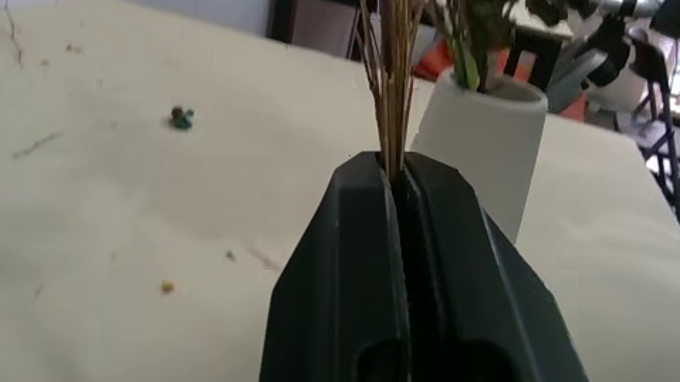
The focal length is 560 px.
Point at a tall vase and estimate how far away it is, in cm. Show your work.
Position in the image: (507, 141)
Endpoints: (416, 136), (534, 165)
Apparent size = √((534 - 416)² + (165 - 136)²) = 122 px
Physical size ≈ 6.2 cm
Distance from the camera = focal length × physical size / apparent size = 560 × 6.2 / 122 = 28.5 cm
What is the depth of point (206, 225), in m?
0.374
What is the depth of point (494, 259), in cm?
6.8
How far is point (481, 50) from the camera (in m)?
0.262
